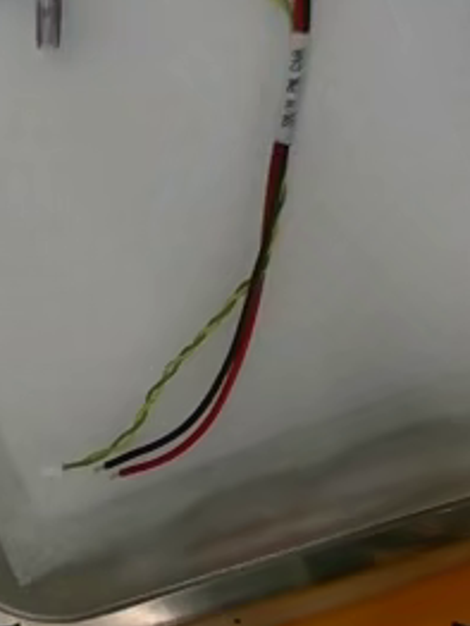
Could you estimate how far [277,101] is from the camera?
19.9cm

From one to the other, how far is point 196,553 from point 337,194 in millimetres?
93

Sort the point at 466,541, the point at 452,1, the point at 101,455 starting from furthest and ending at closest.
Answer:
the point at 101,455
the point at 466,541
the point at 452,1

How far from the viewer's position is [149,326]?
227mm

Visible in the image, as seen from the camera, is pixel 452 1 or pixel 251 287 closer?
pixel 452 1

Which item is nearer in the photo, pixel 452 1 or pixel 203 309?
pixel 452 1

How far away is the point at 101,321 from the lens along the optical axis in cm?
22.8

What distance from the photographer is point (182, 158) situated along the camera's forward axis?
0.21 metres

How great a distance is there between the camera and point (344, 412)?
0.756 feet

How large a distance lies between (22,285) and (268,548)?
0.276 feet

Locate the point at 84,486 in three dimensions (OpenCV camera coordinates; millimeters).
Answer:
(-38, 44, 249)

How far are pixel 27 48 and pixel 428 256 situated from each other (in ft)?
0.33

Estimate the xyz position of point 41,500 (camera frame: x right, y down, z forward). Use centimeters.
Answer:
(-5.0, 4.8, 25.1)

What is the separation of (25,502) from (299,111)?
12.5 centimetres

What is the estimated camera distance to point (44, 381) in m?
0.24

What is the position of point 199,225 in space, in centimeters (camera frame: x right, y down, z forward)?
(-0.8, -2.0, 21.4)

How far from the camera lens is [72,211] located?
0.22 m

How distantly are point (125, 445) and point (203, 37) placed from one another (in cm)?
10.5

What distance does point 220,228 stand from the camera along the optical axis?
214mm

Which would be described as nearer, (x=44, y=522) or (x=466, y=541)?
(x=466, y=541)

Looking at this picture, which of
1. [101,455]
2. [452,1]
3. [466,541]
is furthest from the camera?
[101,455]

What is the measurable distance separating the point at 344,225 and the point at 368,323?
25 millimetres

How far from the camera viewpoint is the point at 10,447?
0.25 meters
